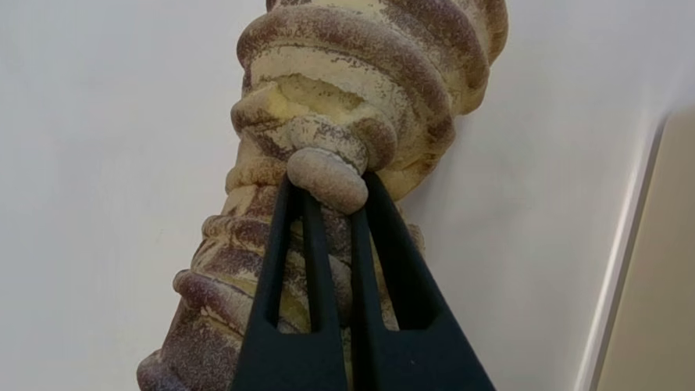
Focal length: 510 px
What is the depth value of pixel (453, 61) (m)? 0.118 m or so.
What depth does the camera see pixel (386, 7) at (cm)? Its depth is about 11.0 cm.
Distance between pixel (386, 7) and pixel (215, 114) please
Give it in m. Just about 0.099 m.
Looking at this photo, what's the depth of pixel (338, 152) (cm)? Close to 10.3 cm.
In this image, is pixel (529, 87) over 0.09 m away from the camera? Yes.
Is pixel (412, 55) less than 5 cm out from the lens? No.
